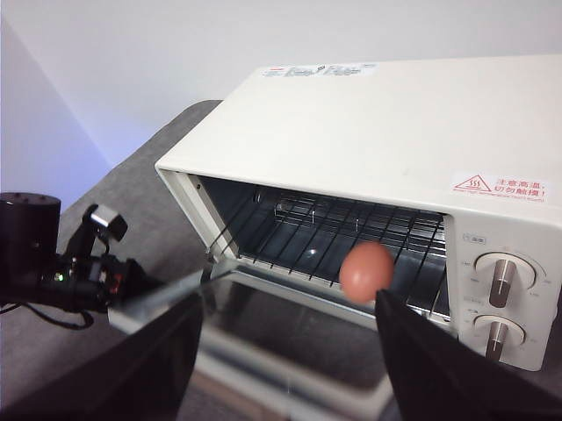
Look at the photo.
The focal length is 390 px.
1. Do you see a small reddish-brown egg anywhere? True or false?
true
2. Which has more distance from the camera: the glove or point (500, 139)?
I don't see the glove anywhere in the frame.
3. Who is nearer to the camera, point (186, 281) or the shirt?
I don't see the shirt anywhere in the frame.
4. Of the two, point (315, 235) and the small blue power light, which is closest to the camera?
I can't tell, because I don't see any small blue power light.
